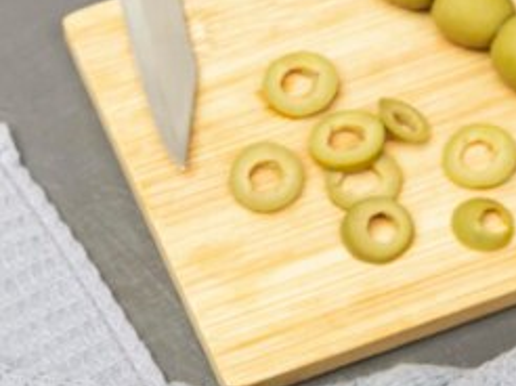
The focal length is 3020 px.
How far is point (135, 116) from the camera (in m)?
0.90
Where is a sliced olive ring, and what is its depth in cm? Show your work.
Position in the image: (353, 196)
Endpoints: (328, 191), (401, 173)
Span in the image = √((401 - 328)² + (191 - 173)²) = 75 px
Actual span ≈ 2.2 cm
Depth = focal length × actual span / span in the image = 3020 × 2.2 / 75 = 88.6 cm
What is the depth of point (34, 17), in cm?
92.8
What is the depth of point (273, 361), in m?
0.86
